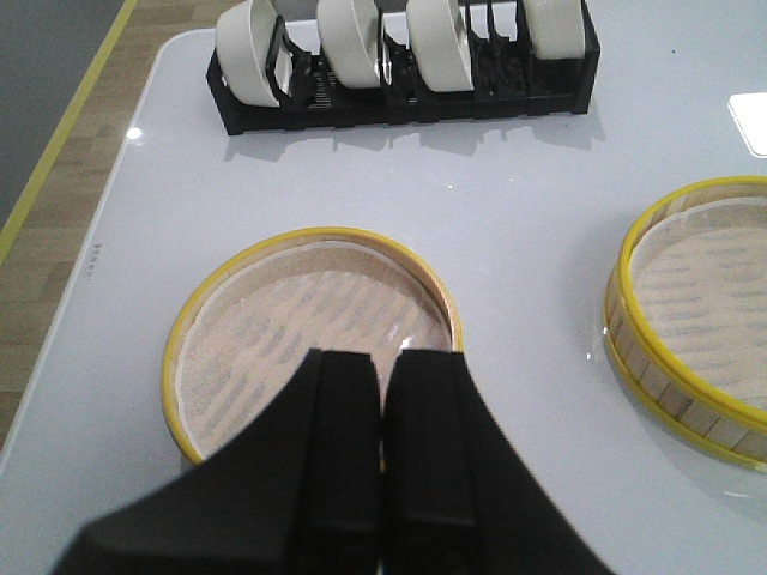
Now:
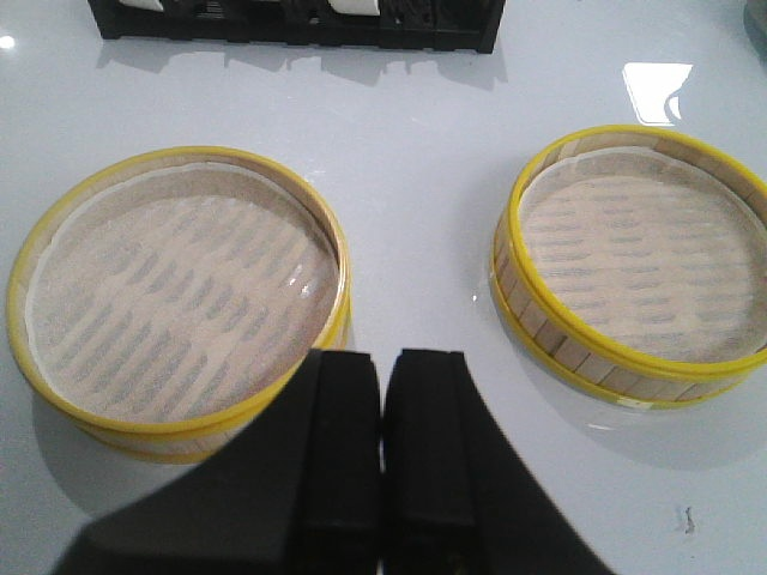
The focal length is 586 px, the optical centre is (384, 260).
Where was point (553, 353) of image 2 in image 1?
[679, 418]
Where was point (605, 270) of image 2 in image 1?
[729, 327]
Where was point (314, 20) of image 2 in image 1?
[412, 100]
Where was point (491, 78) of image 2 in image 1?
[589, 137]
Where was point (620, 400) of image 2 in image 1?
[757, 466]
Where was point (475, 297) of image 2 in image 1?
[589, 358]
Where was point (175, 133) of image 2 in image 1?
[293, 214]
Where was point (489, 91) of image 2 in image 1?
[587, 150]
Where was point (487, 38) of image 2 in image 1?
[581, 100]
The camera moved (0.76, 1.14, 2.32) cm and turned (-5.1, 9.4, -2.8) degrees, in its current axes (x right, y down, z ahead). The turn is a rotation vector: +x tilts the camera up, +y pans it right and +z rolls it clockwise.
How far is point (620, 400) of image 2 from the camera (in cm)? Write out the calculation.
Match in image 1: (757, 466)
Lens distortion: small
Without the rotation = (757, 466) rotated by (5.1, -9.4, 2.8) degrees = (618, 409)
Parallax in y = 409 - 400 = 9 px, too small to triangulate
Estimated depth ≈ 41.9 cm
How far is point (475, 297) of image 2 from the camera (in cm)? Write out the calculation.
Match in image 1: (589, 358)
Lens distortion: small
Without the rotation = (589, 358) rotated by (5.1, -9.4, 2.8) degrees = (481, 309)
Parallax in y = 309 - 297 = 12 px
Pixels from centre = 309 - 260 = 49 px
Depth = (focal length × move down - pixels from centre × move ahead) / parallax = (586 × 1.14 - 49 × 2.32) / 12 = (668.04 - 113.68) / 12 = 554.36 / 12 = 46.2 cm
